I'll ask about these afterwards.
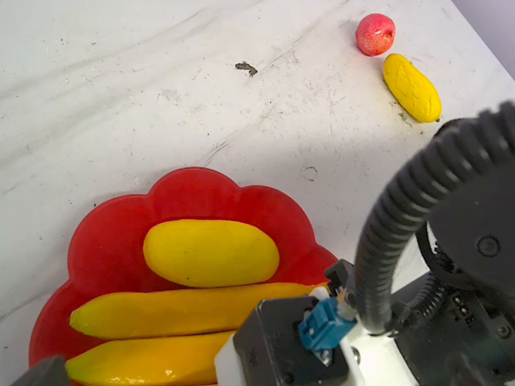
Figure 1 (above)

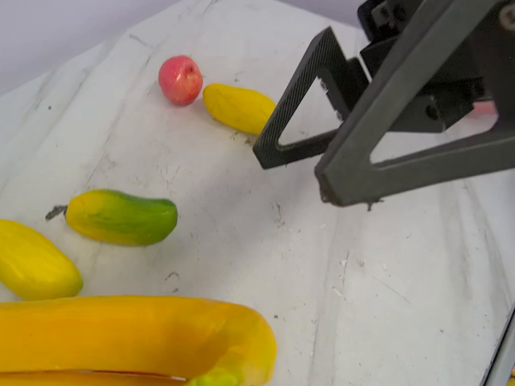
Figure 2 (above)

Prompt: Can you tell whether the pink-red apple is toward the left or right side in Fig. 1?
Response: right

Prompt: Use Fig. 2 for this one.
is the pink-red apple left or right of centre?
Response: left

